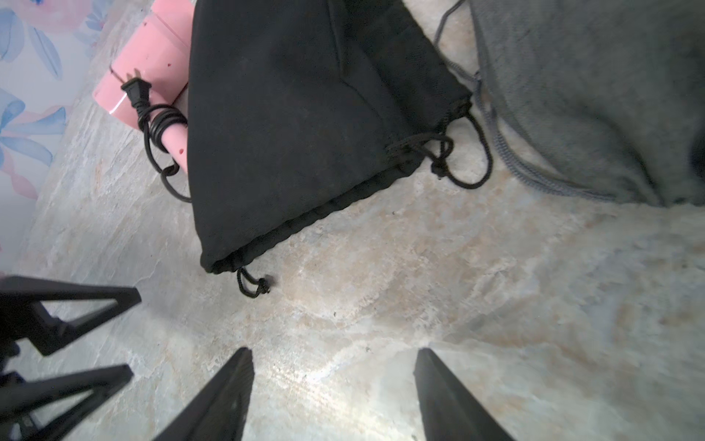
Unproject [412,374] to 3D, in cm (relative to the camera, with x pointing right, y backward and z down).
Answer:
(5.5, -17.7, 10.3)

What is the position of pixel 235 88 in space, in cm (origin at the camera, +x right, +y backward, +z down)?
(-8.5, -20.8, -10.4)

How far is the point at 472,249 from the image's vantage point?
178 millimetres

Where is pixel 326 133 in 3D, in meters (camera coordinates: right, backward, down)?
(-0.007, -0.178, -0.058)

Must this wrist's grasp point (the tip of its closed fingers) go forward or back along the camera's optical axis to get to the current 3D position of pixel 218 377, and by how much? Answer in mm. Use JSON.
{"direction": "back", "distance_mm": 18}

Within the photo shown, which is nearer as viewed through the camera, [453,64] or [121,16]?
[453,64]

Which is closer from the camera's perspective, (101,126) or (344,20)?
(344,20)

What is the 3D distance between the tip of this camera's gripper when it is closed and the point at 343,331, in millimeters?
112

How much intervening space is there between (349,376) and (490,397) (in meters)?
0.096

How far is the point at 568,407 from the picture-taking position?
14.3 centimetres

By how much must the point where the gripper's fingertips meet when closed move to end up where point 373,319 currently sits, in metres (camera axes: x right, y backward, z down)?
(0.028, -0.099, 0.022)

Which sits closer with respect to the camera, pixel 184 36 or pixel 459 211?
pixel 459 211

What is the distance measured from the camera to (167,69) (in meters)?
0.281

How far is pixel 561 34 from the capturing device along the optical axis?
0.436ft

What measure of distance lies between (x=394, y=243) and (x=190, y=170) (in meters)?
0.186

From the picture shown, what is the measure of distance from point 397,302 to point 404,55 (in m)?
0.189

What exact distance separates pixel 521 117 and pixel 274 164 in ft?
0.547

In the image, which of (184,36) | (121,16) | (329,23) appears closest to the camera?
(329,23)

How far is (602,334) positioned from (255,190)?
240mm

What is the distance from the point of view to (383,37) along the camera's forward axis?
21.8 centimetres

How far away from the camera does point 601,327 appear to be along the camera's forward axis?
0.475 feet

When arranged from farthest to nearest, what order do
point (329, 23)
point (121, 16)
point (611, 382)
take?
1. point (121, 16)
2. point (329, 23)
3. point (611, 382)

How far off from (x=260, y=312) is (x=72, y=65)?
0.689 meters

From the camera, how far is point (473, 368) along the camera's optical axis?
0.164 metres

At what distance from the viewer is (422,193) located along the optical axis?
19.9 centimetres

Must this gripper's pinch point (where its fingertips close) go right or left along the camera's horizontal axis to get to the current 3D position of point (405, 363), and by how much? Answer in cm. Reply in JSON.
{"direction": "right", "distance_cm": 4.9}

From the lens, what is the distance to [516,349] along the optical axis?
0.158 meters
